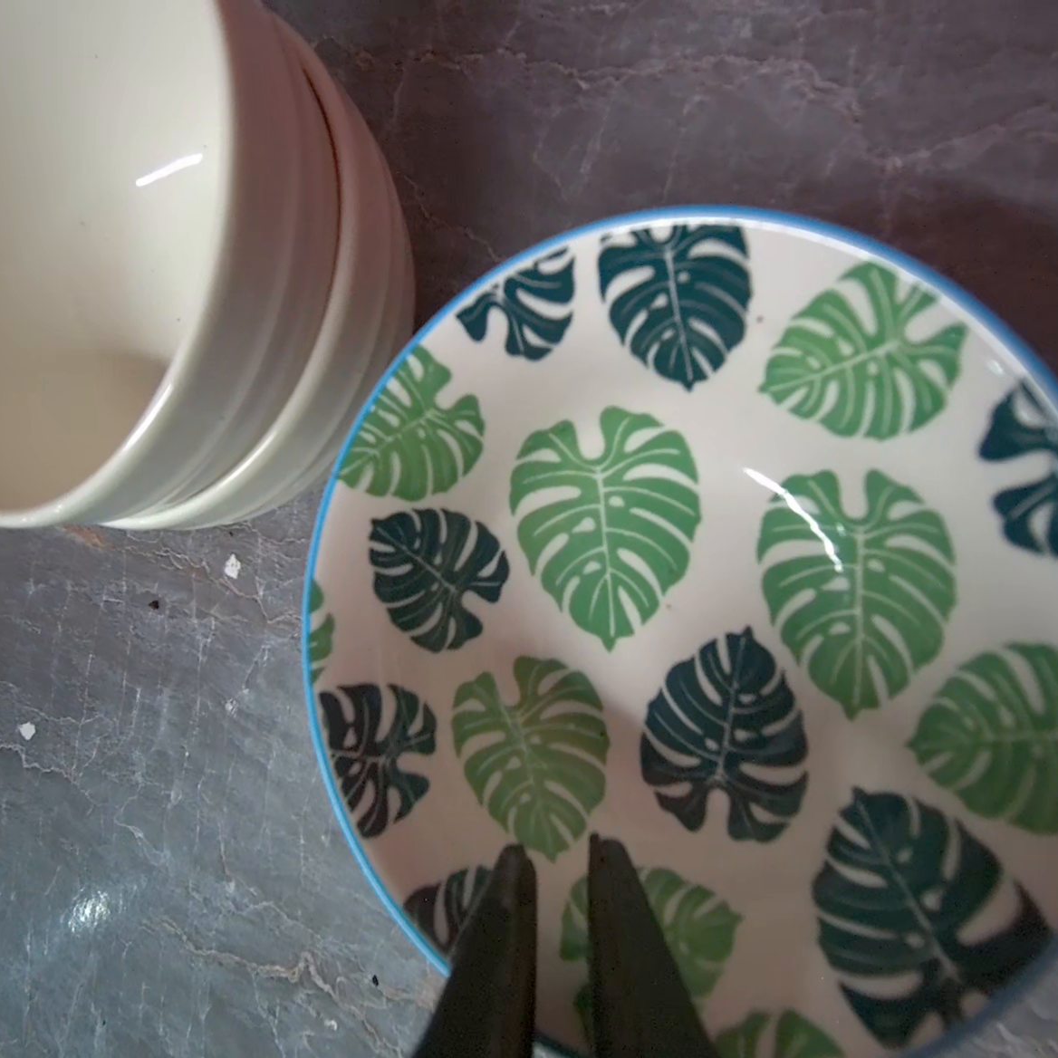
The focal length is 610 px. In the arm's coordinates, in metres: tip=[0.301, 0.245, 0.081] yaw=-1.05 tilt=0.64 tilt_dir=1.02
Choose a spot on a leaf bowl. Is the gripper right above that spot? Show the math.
Leaf bowl: at (729, 579)
Where the gripper would land: (607, 813)
Offset right in the picture ≈ 0.024 m
Offset up in the picture ≈ 0.044 m
Picture right, in the arm's axes = (cos(yaw), sin(yaw)) = (cos(-1.05), sin(-1.05)) = (0.498, -0.867)
Picture up, in the arm's axes = (-sin(yaw), cos(yaw)) = (0.867, 0.498)
Move = offset right · picture right + offset up · picture up = 0.024 · (0.498, -0.867) + 0.044 · (0.867, 0.498) = (0.050, 0.001) m
New position = tip + move = (0.301, 0.245) + (0.050, 0.001) = (0.351, 0.246) m
Distance to move = √(0.050² + 0.001²) = 0.050 m
Lined up (within 0.02 m)? 0.050 ≥ 0.02, so no
